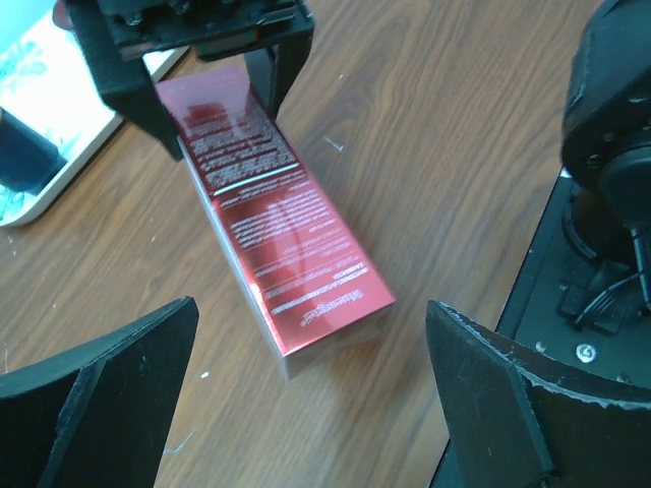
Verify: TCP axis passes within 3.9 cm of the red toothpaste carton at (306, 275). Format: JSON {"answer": true}
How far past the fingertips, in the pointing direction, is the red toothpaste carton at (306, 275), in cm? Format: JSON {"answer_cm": 3.2}
